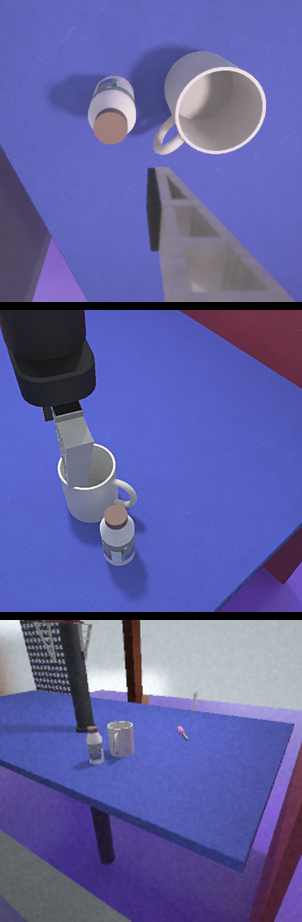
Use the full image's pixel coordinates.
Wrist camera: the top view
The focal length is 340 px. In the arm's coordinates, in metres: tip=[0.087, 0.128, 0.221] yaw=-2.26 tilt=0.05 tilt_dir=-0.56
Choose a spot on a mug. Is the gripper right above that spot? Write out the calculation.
Mug: at (211, 105)
Going straight down, the gripper lands at: (99, 56)
Offset right in the picture ~ 0.130 m
Offset up in the picture ~ -0.054 m
Picture right, in the arm's axes = (cos(yaw), sin(yaw)) = (cos(-2.26), sin(-2.26)) = (-0.636, -0.772)
Picture up, in the arm's axes = (-sin(yaw), cos(yaw)) = (0.772, -0.636)
Move = offset right * picture right + offset up * picture up = 0.130 * (-0.636, -0.772) + (-0.054) * (0.772, -0.636) = (-0.124, -0.066) m
Goal = tip + move = (0.087, 0.128) + (-0.124, -0.066) = (-0.037, 0.062) m
Length of the move = sqrt((-0.124)**2 + (-0.066)**2) = 0.140 m
Lined up (within 0.02 m)? 0.140 >= 0.02, so no
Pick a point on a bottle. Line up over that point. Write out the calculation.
Bottle: at (112, 110)
Going straight down, the gripper lands at: (99, 56)
Offset right in the picture ~ 0.018 m
Offset up in the picture ~ -0.030 m
Picture right, in the arm's axes = (cos(yaw), sin(yaw)) = (cos(-2.26), sin(-2.26)) = (-0.636, -0.772)
Picture up, in the arm's axes = (-sin(yaw), cos(yaw)) = (0.772, -0.636)
Move = offset right * picture right + offset up * picture up = 0.018 * (-0.636, -0.772) + (-0.030) * (0.772, -0.636) = (-0.035, 0.005) m
Goal = tip + move = (0.087, 0.128) + (-0.035, 0.005) = (0.052, 0.133) m
Length of the move = sqrt((-0.035)**2 + 0.005**2) = 0.035 m
Lined up before moving (within 0.02 m)? 0.035 >= 0.02, so no
